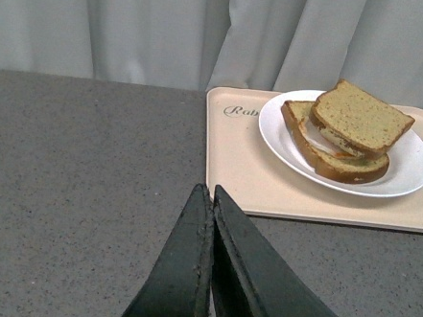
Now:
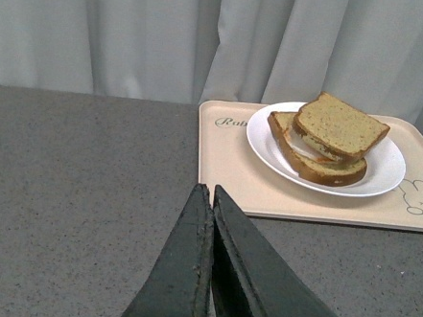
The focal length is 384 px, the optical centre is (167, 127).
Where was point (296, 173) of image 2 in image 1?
[312, 169]
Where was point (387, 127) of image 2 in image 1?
[411, 120]
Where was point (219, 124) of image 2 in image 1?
[228, 112]
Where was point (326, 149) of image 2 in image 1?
[347, 144]
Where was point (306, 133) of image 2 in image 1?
[325, 126]
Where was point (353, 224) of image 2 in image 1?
[375, 227]
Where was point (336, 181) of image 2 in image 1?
[356, 178]
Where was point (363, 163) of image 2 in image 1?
[385, 158]
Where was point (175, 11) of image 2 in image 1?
out of view
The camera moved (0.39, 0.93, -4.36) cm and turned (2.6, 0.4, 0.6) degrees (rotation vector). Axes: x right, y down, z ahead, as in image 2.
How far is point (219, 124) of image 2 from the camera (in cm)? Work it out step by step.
Match in image 1: (228, 112)
Lens distortion: small
With the camera's turn undone = (228, 112) rotated by (-2.6, -0.4, -0.6) degrees = (225, 129)
Parallax in x = 225 − 219 = 6 px, too small to triangulate
Depth ≈ 64.4 cm
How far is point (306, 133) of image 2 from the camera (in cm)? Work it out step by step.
Match in image 1: (325, 126)
Lens distortion: small
With the camera's turn undone = (325, 126) rotated by (-2.6, -0.4, -0.6) degrees = (322, 142)
Parallax in x = 322 − 306 = 16 px
Pixels from centre = 322 − 167 = 155 px
Depth = (focal length × move right − pixels from centre × move ahead) / parallax = (384 × 0.39 − 155 × (-4.36)) / 16 = (149.76 − (-675.8)) / 16 = 825.56 / 16 = 51.6 cm
